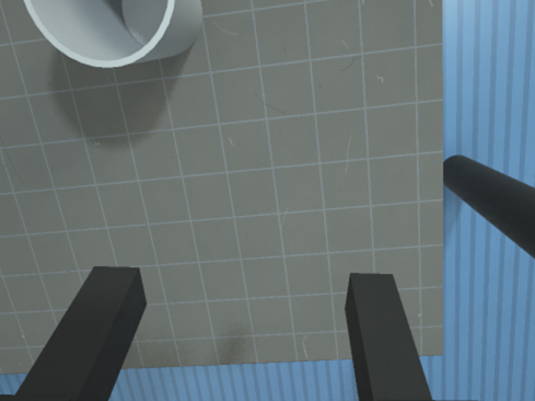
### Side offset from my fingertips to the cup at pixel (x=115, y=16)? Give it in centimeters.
My estimate is 9.3 cm left.

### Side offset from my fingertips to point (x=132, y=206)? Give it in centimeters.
My estimate is 10.3 cm left.

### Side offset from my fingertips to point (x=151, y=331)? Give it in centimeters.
My estimate is 10.2 cm left.

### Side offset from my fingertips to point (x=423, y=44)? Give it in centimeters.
My estimate is 9.6 cm right.

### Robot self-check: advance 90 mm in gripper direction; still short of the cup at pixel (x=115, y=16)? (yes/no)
Yes

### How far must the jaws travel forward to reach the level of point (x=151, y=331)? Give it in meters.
Point (x=151, y=331): 0.145 m.

